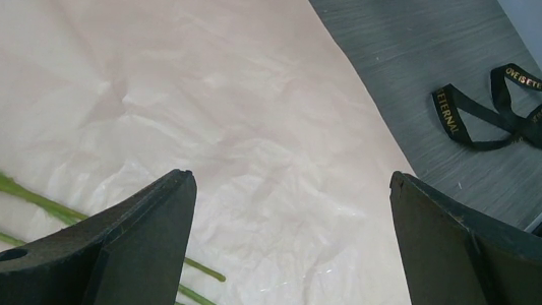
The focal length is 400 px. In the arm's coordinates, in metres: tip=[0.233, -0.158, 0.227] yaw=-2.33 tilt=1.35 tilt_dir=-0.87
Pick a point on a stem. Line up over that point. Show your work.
Stem: pixel (199, 298)
Spot straight below the gripper: (177, 256)
Gap right in the picture ≈ 0.021 m
Gap up in the picture ≈ -0.031 m
Picture right, in the arm's axes = (cos(yaw), sin(yaw)) = (cos(-2.33), sin(-2.33)) = (-0.688, -0.725)
Picture up, in the arm's axes = (-sin(yaw), cos(yaw)) = (0.725, -0.688)
Move = gap right × picture right + gap up × picture up = 0.021 × (-0.688, -0.725) + (-0.031) × (0.725, -0.688) = (-0.037, 0.006) m
Target = tip + move = (0.233, -0.158) + (-0.037, 0.006) = (0.196, -0.152) m
Length of the move = √((-0.037)² + 0.006²) = 0.037 m
Lined up to begin with (within 0.02 m)? 0.037 ≥ 0.02, so no
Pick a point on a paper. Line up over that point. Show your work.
Paper: pixel (205, 69)
Spot straight below the gripper: (177, 256)
Gap right in the picture ≈ 0.004 m
Gap up in the picture ≈ 0.179 m
Picture right, in the arm's axes = (cos(yaw), sin(yaw)) = (cos(-2.33), sin(-2.33)) = (-0.688, -0.725)
Picture up, in the arm's axes = (-sin(yaw), cos(yaw)) = (0.725, -0.688)
Move = gap right × picture right + gap up × picture up = 0.004 × (-0.688, -0.725) + 0.179 × (0.725, -0.688) = (0.127, -0.126) m
Target = tip + move = (0.233, -0.158) + (0.127, -0.126) = (0.360, -0.284) m
Length of the move = √(0.127² + (-0.126)²) = 0.179 m
Lined up to begin with (within 0.02 m)? 0.179 ≥ 0.02, so no
